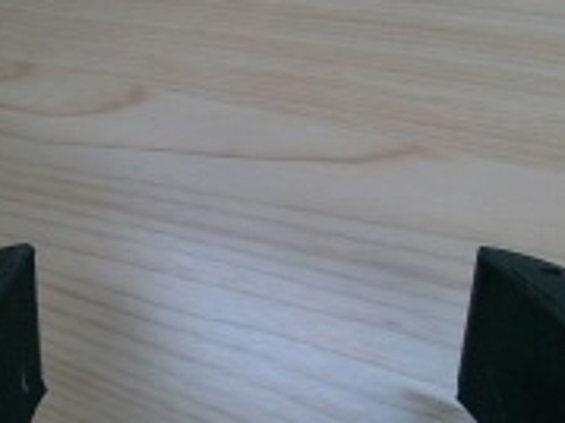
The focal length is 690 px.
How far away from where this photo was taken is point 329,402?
0.121 m

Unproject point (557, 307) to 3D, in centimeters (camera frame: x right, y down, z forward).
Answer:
(3.0, 1.1, 8.0)

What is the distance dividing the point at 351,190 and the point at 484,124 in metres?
0.033

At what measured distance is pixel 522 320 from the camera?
0.279ft

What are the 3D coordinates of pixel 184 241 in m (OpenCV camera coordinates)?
(-0.020, 0.006, 0.141)

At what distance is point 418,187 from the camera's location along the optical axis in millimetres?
147

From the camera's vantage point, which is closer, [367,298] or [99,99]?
[367,298]

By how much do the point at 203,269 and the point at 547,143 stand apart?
0.077 metres

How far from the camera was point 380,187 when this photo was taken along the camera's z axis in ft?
0.483

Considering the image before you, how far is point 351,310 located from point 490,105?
0.060 meters

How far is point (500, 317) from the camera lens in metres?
0.090

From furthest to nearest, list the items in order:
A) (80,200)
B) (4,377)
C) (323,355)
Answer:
1. (80,200)
2. (323,355)
3. (4,377)

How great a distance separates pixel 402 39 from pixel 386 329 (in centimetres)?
7.7

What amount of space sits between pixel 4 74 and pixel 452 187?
113mm

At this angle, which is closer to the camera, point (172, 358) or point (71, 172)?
point (172, 358)

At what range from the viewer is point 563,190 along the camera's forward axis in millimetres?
145

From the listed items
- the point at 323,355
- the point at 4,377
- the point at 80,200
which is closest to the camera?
the point at 4,377

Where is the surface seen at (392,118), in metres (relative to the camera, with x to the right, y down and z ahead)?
(0.024, -0.020, 0.158)

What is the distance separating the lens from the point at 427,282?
0.134m

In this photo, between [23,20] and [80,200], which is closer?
[80,200]

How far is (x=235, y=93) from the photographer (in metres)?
0.164

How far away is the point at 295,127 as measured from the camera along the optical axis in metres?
0.157

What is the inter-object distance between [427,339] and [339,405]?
21 mm
